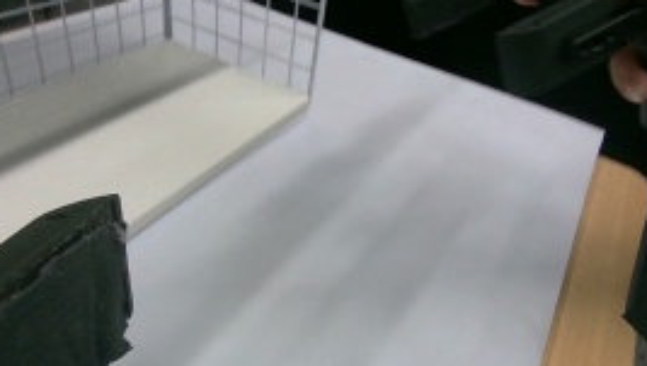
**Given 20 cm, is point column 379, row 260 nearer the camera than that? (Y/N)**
N.

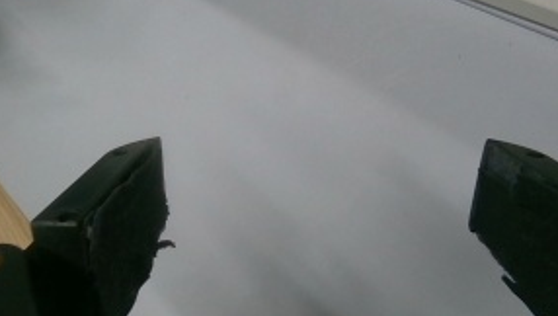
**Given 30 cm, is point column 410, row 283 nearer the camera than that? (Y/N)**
Y.

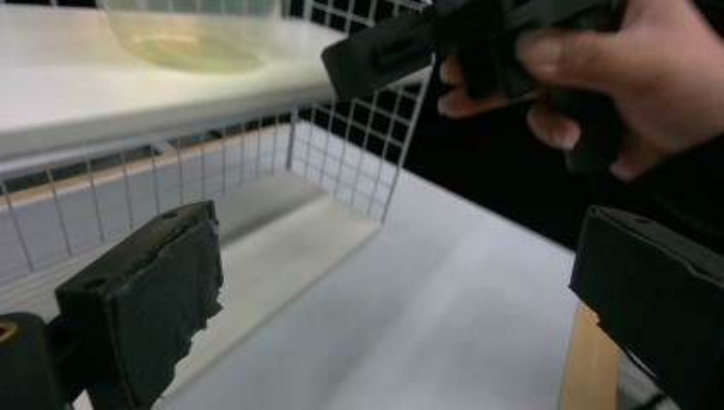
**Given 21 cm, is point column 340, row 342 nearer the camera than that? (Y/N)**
N.

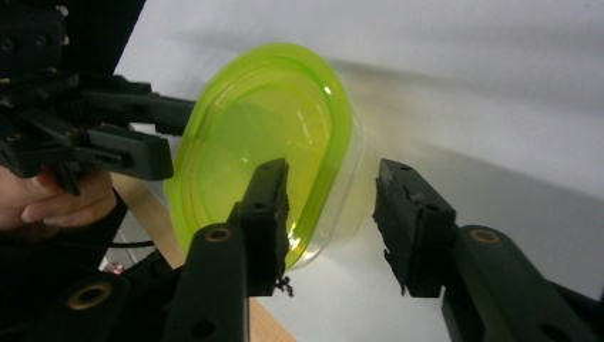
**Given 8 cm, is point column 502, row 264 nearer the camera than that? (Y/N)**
Y.

